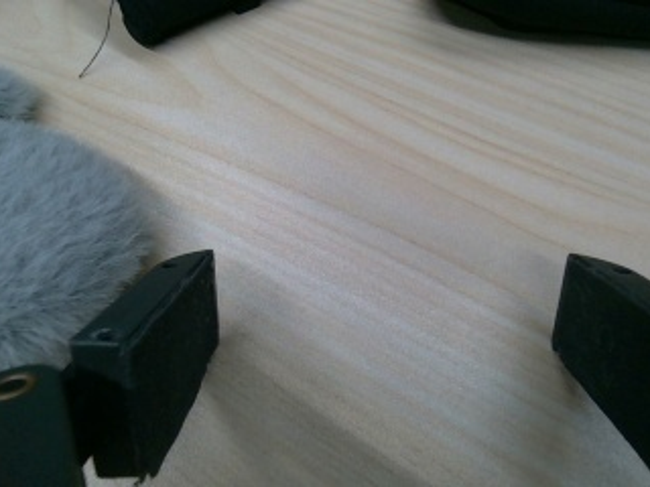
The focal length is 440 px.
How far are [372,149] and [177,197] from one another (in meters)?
0.058

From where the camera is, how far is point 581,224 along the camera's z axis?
0.117 meters

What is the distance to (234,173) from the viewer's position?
130 mm

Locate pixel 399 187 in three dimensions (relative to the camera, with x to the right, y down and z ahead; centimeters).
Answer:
(2.1, -1.6, 12.5)

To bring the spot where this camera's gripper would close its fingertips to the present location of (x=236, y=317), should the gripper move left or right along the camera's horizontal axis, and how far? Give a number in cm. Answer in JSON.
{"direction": "left", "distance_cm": 3.5}

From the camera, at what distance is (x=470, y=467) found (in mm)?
91

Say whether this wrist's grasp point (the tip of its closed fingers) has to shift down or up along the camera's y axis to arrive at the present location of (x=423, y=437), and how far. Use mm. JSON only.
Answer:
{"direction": "down", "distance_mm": 33}

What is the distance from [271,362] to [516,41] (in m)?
0.137

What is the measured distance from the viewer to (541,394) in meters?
0.097

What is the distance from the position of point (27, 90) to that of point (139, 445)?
0.136 m

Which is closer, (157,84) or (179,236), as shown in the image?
(179,236)

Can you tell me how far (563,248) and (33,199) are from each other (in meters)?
0.130

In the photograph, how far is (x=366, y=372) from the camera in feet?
0.332

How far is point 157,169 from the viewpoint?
0.131 metres

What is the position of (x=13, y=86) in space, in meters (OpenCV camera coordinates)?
(-0.101, -0.051, 0.146)

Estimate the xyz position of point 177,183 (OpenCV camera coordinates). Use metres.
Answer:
(-0.042, -0.017, 0.129)

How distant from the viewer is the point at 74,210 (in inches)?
4.07

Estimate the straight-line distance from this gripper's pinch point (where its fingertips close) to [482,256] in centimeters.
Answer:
2.9

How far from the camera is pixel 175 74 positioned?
150mm

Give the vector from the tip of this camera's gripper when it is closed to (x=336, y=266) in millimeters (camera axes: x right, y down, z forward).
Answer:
(-10, -2, 2)

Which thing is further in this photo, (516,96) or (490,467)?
(516,96)

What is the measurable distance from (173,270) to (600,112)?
5.33 inches

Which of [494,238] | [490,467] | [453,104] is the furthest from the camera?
[453,104]

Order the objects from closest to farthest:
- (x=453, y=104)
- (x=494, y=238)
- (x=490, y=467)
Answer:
(x=490, y=467)
(x=494, y=238)
(x=453, y=104)

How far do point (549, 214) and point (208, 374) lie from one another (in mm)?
98

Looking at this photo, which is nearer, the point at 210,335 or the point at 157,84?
the point at 210,335

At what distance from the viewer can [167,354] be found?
7.0 cm
